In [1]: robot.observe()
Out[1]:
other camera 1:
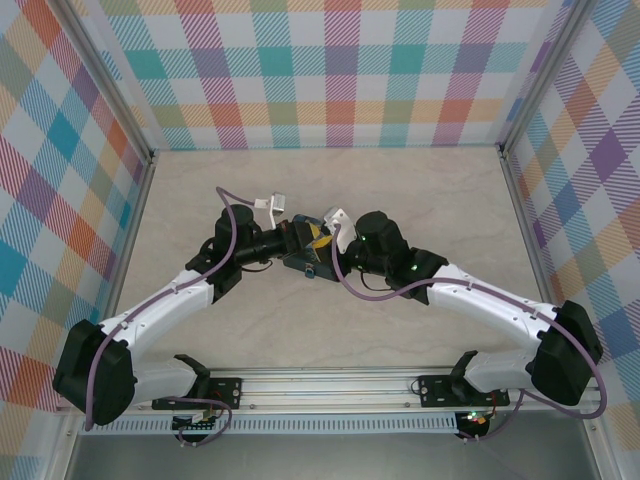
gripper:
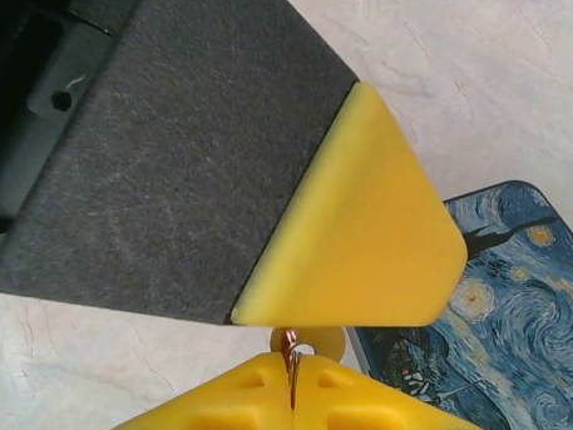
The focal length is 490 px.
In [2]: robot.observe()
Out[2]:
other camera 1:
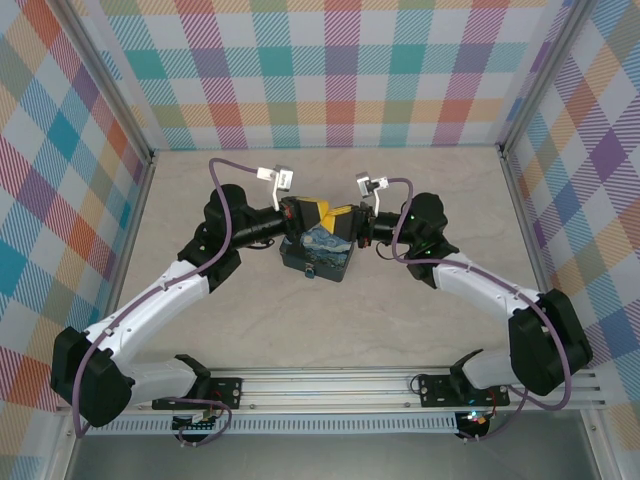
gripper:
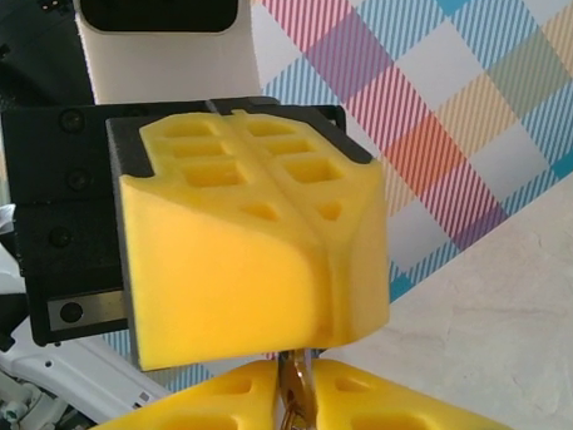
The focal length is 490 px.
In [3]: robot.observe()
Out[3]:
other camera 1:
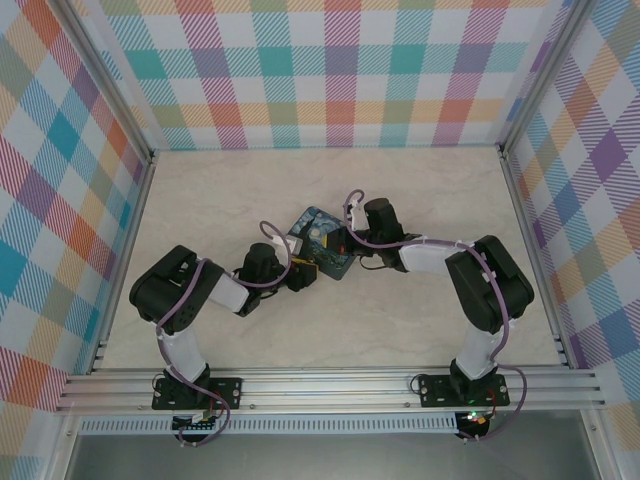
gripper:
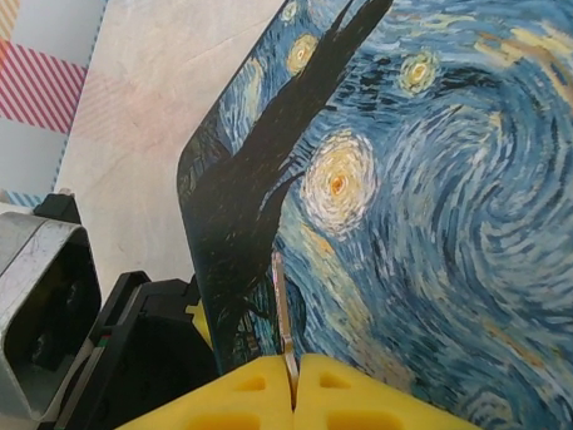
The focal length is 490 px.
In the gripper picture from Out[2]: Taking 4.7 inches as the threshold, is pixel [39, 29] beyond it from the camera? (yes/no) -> Yes.
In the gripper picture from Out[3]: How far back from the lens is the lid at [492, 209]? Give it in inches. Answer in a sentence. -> The camera's distance to the lid at [492, 209] comes out to 3 inches.
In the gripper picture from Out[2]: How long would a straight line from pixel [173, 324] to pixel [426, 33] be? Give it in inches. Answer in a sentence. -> The distance separating pixel [173, 324] and pixel [426, 33] is roughly 26 inches.
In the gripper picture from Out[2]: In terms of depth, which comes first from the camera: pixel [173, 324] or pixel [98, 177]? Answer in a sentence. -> Depth-wise, of pixel [173, 324] and pixel [98, 177], the nearer is pixel [173, 324].
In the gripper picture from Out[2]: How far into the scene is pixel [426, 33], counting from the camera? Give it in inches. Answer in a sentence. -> The estimated depth of pixel [426, 33] from the camera is 25 inches.
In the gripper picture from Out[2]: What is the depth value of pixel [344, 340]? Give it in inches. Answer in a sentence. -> The camera is separated from pixel [344, 340] by 3 inches.
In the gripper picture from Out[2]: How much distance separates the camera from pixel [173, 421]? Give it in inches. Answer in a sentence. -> The camera sees pixel [173, 421] at a depth of 3 inches.
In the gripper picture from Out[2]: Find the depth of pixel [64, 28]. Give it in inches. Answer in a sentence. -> The range from the camera to pixel [64, 28] is 7 inches.
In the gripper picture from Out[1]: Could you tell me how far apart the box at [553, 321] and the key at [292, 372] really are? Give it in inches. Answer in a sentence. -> The direct distance between the box at [553, 321] and the key at [292, 372] works out to 8 inches.
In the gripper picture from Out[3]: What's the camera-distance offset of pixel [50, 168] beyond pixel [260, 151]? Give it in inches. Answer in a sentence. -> Along the depth axis, pixel [50, 168] lies beyond pixel [260, 151] by 19 inches.
